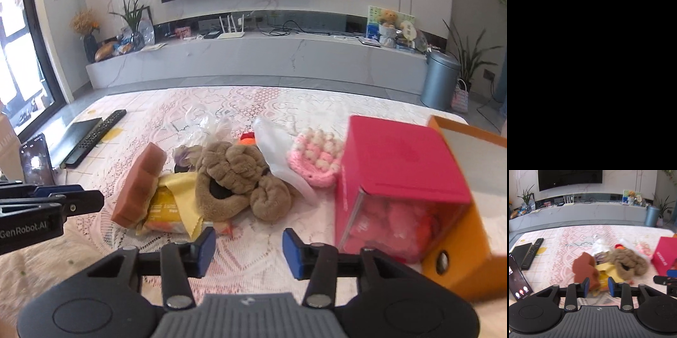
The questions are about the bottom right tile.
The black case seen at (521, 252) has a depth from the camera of 42 centimetres.
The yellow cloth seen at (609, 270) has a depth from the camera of 29 centimetres.
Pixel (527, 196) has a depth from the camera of 135 centimetres.
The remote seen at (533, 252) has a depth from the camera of 41 centimetres.
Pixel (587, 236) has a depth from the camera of 51 centimetres.
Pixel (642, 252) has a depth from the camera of 34 centimetres.
